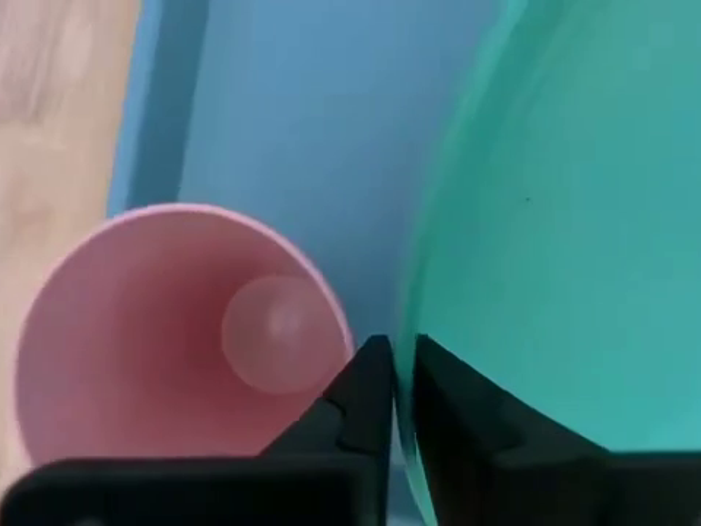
Prompt: Measure how far the spot at pixel x=663, y=224 and the spot at pixel x=57, y=287 are from each other. [cm]
Response: My estimate is 15.2 centimeters.

Prompt: Please report the distance between the lens and the pink cup seen at x=171, y=344. [cm]
Response: Depth: 15.9 centimeters.

Prompt: What's the distance from my viewpoint to the spot at pixel x=57, y=287, in cm?
Response: Its depth is about 11.1 centimeters.

